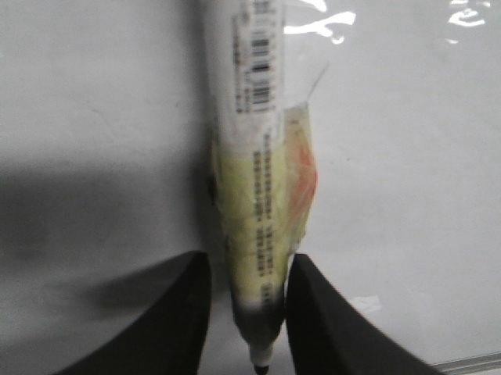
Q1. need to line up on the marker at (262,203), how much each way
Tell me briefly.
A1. Shift 0.3 centimeters to the right and 3.5 centimeters up.

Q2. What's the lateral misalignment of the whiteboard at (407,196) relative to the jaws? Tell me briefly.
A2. Maybe 5.2 centimeters to the right.

